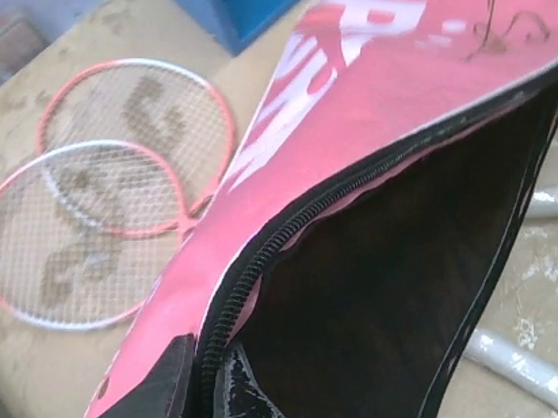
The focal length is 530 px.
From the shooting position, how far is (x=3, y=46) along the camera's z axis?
62.5 cm

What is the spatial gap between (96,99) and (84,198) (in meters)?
0.123

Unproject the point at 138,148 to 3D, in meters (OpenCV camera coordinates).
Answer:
(-0.148, -0.064, 0.553)

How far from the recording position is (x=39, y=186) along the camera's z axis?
0.569 meters

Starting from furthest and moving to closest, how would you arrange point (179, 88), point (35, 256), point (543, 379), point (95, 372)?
point (179, 88), point (35, 256), point (95, 372), point (543, 379)

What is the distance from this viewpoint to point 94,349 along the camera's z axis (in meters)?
0.494

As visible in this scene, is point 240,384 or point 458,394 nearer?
point 240,384

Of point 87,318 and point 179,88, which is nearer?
point 87,318

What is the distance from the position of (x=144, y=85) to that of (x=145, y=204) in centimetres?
14.4

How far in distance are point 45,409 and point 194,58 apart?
1.308 ft

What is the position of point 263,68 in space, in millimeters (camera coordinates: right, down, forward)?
(-18, -146, 568)

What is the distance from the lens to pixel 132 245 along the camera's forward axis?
1.697 ft

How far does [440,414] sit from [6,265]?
0.453 m

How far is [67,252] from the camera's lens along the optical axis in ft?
1.731

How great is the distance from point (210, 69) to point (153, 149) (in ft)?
0.354

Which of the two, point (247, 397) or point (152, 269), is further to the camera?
point (152, 269)

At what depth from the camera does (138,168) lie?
0.549m

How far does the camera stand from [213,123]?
551mm

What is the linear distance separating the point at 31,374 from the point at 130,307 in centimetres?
12.6

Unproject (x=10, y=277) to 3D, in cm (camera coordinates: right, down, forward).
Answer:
(-28.7, 7.3, 53.7)

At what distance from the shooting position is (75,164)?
56.8 centimetres

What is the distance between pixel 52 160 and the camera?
1.894 feet

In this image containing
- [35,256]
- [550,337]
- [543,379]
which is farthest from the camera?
[35,256]
